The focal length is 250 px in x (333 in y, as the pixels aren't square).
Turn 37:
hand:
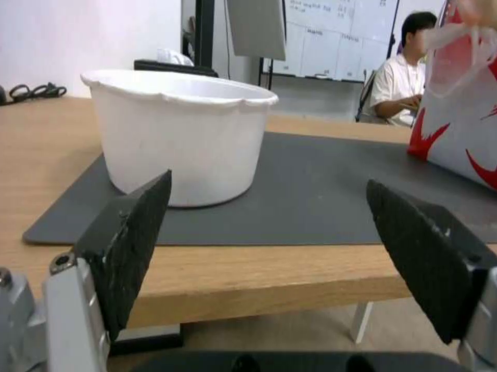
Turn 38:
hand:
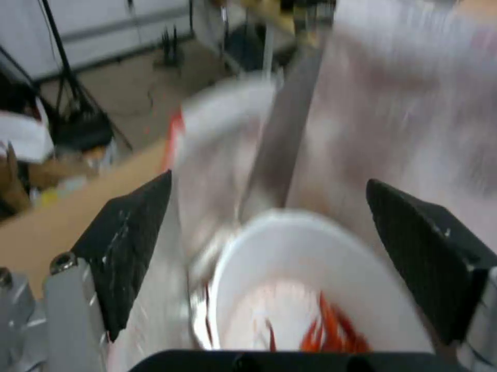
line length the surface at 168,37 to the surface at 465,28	301.4 centimetres
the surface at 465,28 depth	18.7 centimetres
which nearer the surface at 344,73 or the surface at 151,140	the surface at 344,73
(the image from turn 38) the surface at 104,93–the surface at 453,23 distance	258.6 centimetres
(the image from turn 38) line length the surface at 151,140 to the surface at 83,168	54.2 centimetres
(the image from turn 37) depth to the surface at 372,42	306.8 centimetres
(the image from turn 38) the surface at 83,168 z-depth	149.5 centimetres
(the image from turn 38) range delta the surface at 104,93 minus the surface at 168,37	-51.4 centimetres
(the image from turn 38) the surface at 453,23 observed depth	18.8 centimetres
